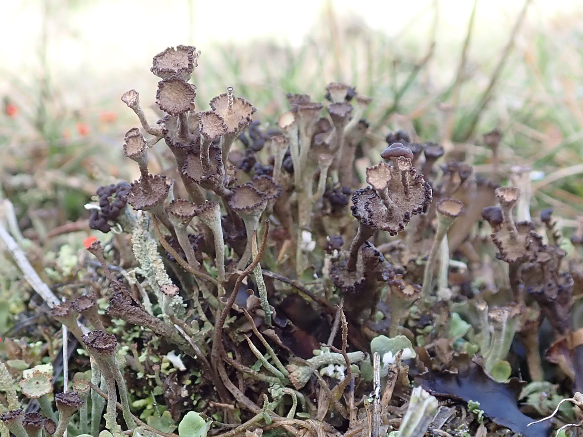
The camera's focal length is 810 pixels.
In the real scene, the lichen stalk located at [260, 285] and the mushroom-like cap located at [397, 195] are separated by 1.9 cm, point to point.
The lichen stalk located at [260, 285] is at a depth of 9.1 cm.
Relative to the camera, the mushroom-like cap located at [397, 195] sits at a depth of 8.2 cm.
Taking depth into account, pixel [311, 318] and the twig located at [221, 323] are 1.2 cm apart.
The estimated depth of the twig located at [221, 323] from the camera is 9.0 cm.
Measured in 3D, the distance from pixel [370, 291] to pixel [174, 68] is 3.3 cm.
